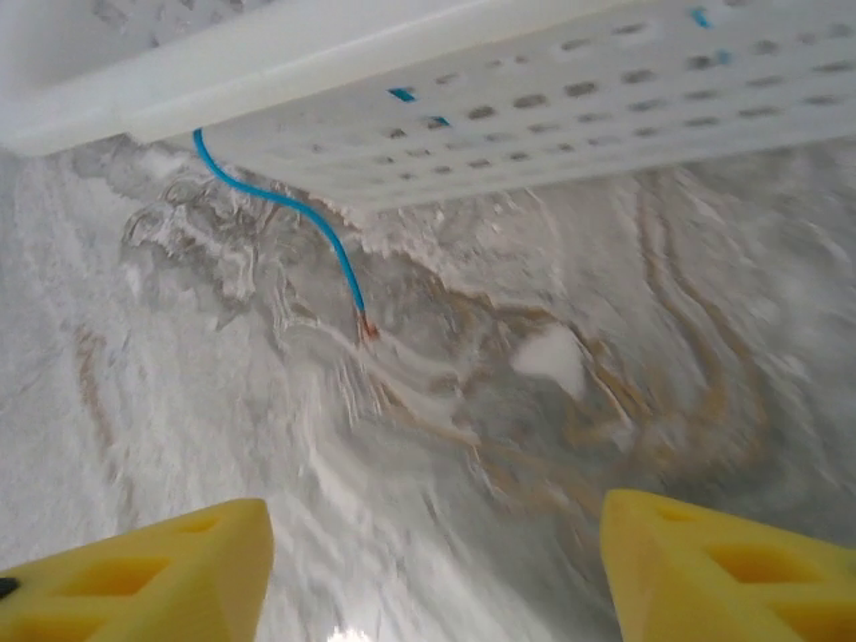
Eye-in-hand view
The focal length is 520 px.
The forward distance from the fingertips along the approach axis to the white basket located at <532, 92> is 3.9 cm.
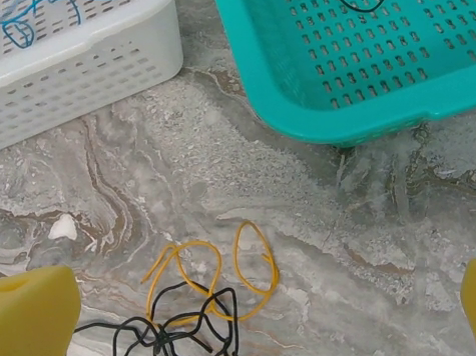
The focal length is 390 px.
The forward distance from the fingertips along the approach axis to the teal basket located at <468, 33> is 20.5 cm.
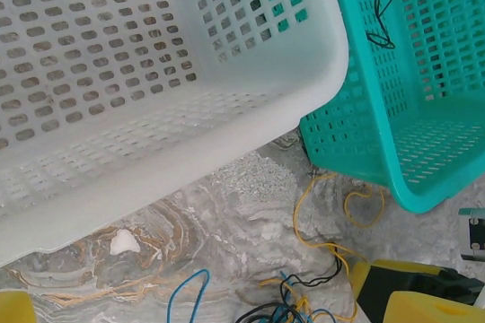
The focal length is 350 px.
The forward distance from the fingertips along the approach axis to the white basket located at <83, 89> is 16.4 cm.
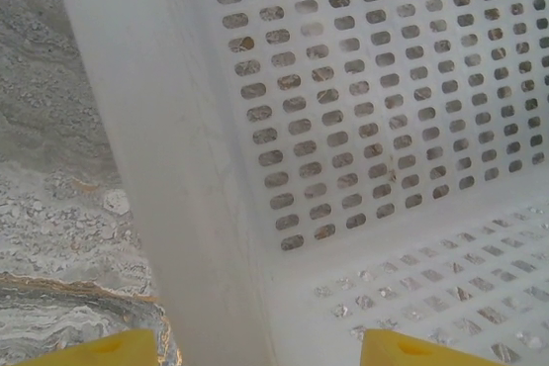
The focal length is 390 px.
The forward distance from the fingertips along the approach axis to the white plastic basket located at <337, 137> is 9.8 cm.
